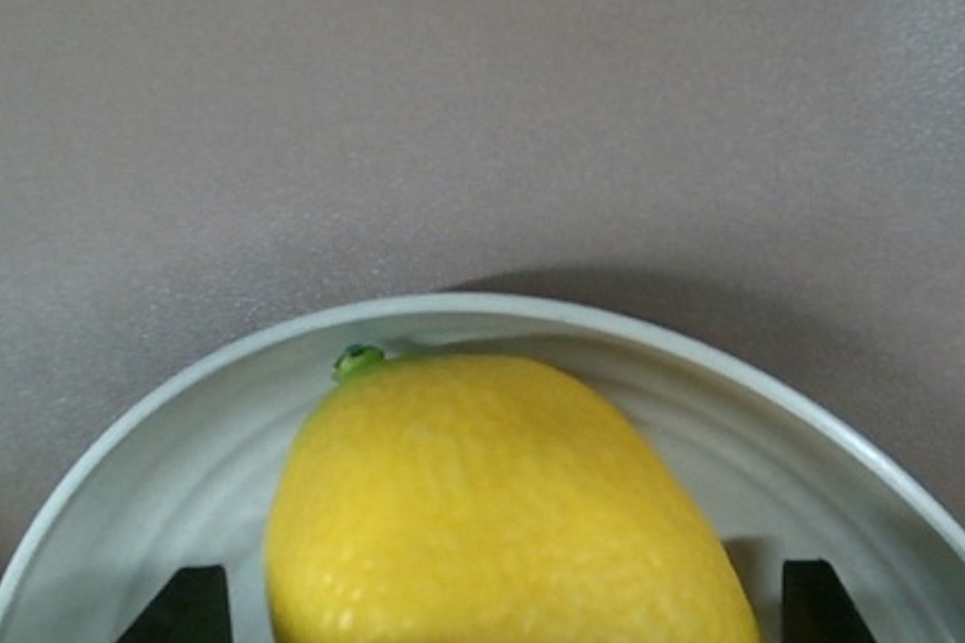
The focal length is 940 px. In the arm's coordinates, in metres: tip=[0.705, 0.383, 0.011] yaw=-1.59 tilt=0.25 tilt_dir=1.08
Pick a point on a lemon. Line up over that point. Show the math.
Lemon: at (512, 617)
Spot straight below the gripper: (509, 576)
Gap right in the image ≈ 0.015 m
Gap up in the image ≈ 0.013 m, after correcting for the viewing angle (in raw pixels, the point is below the landing spot)
Image right, in the arm's axes = (cos(yaw), sin(yaw)) = (cos(-1.59), sin(-1.59)) = (-0.019, -1.000)
Image up, in the arm's axes = (-sin(yaw), cos(yaw)) = (1.000, -0.019)
Move = gap right × image right + gap up × image up = 0.015 × (-0.019, -1.000) + 0.013 × (1.000, -0.019) = (0.013, -0.015) m
Goal = tip + move = (0.705, 0.383) + (0.013, -0.015) = (0.718, 0.368) m
Length of the move = √(0.013² + (-0.015)²) = 0.01985 m
Already lined up (within 0.02 m)? 0.01985 < 0.02, so yes
